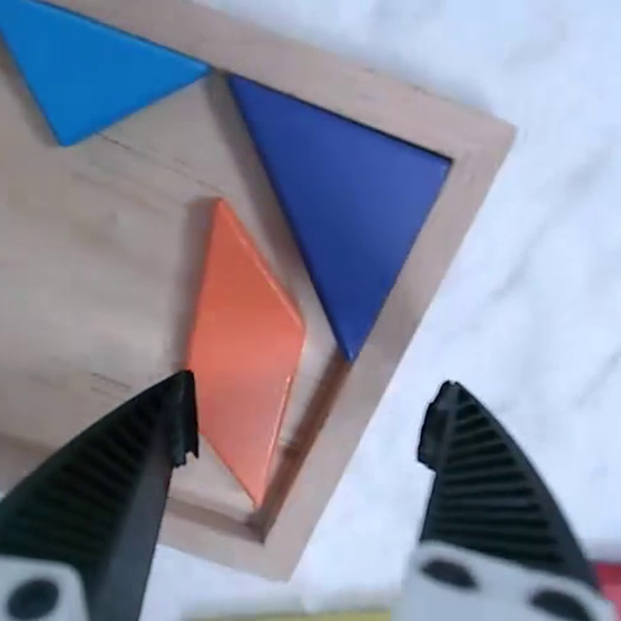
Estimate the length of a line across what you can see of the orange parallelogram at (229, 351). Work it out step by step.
Actual size ≈ 2.5 cm
Opposite edges: (186, 344), (299, 364)
Size in the image = √((299 − 186)² + (364 − 344)²) = 115 px
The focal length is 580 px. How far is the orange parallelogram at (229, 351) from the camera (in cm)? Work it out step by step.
Depth = focal length × actual size ÷ size in the image = 580 × 2.5 ÷ 115 = 12.6 cm
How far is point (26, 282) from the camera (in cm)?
13.0
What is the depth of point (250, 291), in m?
0.124
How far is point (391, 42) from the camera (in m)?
0.116
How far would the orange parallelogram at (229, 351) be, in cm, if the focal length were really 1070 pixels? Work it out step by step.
Depth = focal length × actual size ÷ size in the image = 1070 × 2.5 ÷ 115 = 23.3 cm
